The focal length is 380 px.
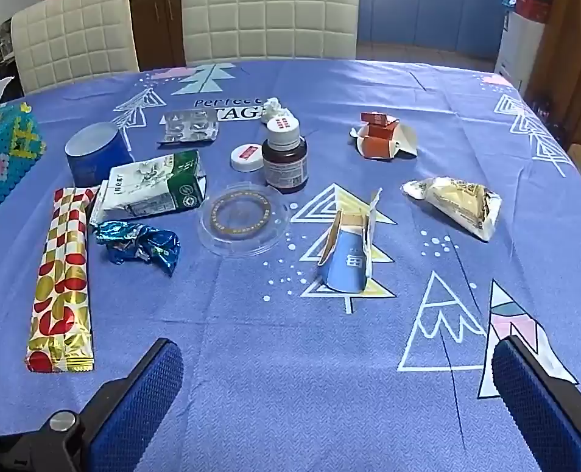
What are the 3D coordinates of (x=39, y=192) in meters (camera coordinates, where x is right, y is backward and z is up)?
(-0.336, -0.416, 0.058)

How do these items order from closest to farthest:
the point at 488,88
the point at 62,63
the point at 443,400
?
the point at 443,400
the point at 488,88
the point at 62,63

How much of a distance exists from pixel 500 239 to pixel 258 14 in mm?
690

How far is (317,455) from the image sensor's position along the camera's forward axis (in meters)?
0.21

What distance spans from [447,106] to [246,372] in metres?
0.46

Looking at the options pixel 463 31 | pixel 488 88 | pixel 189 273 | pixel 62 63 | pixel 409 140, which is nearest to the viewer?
pixel 189 273

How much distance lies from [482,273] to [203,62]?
764 mm

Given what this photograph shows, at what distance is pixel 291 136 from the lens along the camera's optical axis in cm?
33.7

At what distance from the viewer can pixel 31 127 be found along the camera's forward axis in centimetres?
45.0

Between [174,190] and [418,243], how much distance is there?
23.3cm

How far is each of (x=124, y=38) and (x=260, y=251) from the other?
30.93 inches

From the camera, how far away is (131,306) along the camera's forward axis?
294 millimetres

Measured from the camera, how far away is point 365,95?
0.52 m

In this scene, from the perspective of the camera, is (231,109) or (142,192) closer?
(142,192)

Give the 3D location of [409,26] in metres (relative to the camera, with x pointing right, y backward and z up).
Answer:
(0.938, -2.661, 1.752)

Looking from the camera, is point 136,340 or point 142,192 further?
point 142,192

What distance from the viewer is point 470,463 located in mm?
190

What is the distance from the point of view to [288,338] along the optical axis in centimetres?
26.7

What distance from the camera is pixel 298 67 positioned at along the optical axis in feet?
1.97

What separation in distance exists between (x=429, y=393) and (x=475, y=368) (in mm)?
41

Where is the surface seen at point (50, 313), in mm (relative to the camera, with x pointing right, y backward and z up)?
(-208, -270, -64)

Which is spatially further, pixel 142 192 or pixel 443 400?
pixel 142 192

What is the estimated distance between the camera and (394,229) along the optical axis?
0.34m
